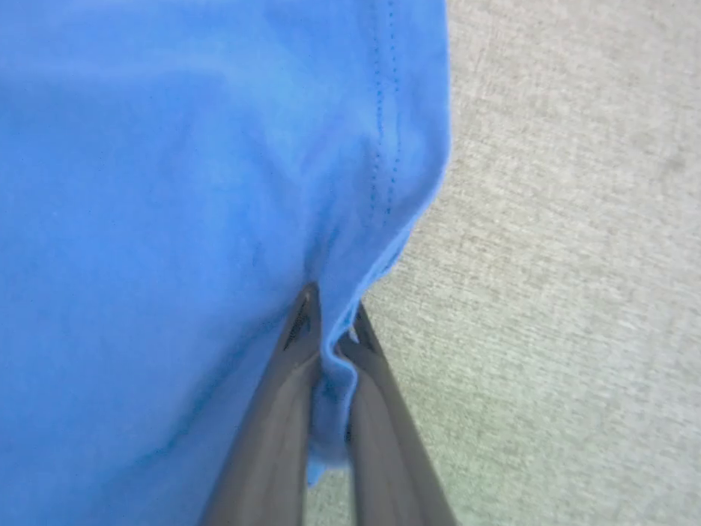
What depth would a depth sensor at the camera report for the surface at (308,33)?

About 0.103 metres.

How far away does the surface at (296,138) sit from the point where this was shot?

About 0.100 metres.

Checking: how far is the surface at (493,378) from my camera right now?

About 0.104 metres.

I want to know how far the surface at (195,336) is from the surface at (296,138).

About 0.059 metres.

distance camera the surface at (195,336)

About 0.092 metres.

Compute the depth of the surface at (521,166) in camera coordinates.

About 0.110 metres.

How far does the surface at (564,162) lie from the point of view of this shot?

About 0.112 metres.

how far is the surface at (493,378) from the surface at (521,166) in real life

About 0.060 metres.

